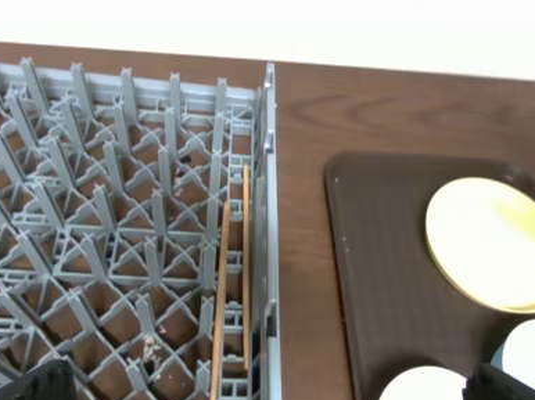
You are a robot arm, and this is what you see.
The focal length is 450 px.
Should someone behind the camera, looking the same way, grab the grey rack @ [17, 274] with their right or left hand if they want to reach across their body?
right
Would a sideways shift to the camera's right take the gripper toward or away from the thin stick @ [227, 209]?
away from
